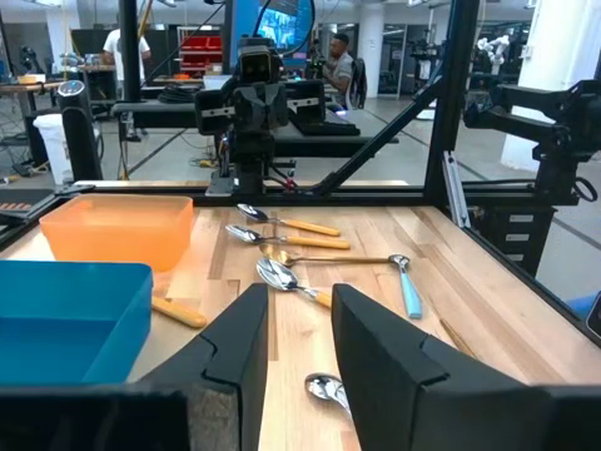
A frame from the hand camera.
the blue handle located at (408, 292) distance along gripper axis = 0.333 m.
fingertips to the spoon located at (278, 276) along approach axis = 0.357 m.
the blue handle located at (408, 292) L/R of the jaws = Right.
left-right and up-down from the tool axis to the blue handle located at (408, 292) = Right by 0.162 m, then down by 0.181 m.
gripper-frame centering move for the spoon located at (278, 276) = Right by 0.006 m, then down by 0.171 m.
